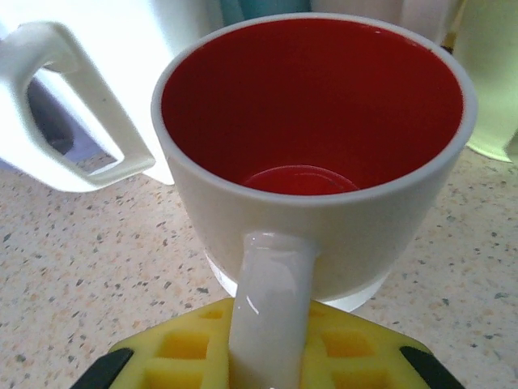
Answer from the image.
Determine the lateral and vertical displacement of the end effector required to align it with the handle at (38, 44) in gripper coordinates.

left: 0.063 m, up: 0.072 m

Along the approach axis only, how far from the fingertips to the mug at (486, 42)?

about 0.070 m

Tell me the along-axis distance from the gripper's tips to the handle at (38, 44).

about 0.028 m

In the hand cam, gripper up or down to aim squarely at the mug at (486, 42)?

up

